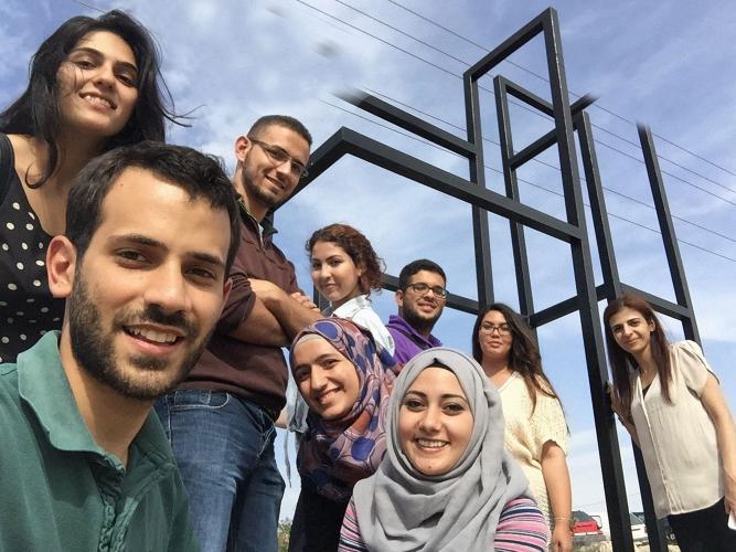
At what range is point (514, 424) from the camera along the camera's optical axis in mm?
2750

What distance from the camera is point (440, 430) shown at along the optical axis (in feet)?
6.67

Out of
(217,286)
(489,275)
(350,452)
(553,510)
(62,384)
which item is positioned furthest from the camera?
(489,275)

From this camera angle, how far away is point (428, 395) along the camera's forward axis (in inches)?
83.0

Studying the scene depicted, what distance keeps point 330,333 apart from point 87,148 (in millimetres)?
890

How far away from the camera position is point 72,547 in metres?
0.90

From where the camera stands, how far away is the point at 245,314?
1720mm

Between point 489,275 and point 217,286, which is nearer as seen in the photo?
point 217,286

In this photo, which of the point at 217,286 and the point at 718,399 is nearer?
the point at 217,286

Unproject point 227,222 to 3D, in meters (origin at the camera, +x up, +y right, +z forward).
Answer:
(0.10, -0.26, 1.20)

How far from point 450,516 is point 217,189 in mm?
1215

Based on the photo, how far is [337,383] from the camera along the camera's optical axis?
2.06m

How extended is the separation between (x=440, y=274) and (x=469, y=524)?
1.30m

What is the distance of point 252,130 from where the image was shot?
2.14 meters

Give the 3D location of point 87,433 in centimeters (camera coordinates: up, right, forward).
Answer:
(-22, -40, 93)

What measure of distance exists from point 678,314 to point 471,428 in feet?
6.68

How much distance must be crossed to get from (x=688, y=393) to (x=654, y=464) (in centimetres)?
36

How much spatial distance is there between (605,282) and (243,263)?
6.01 ft

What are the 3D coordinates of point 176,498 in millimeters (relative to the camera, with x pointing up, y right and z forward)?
(-400, -345, 1177)

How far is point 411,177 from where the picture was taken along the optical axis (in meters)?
2.36

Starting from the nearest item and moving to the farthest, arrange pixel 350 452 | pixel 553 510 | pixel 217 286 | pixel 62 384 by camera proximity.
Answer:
pixel 62 384 → pixel 217 286 → pixel 350 452 → pixel 553 510

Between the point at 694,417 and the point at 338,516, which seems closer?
the point at 338,516

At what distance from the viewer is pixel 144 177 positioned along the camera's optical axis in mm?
1126
